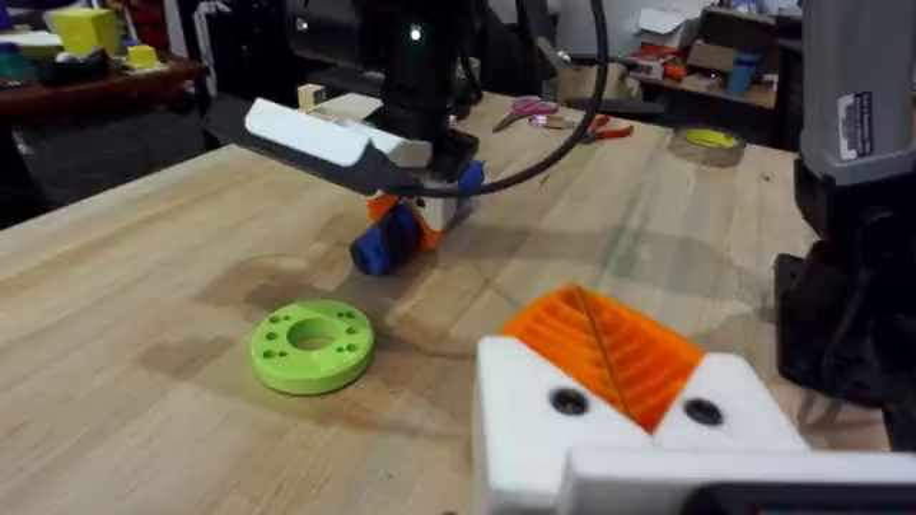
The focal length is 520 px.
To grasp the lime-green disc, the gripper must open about 0.086 m.
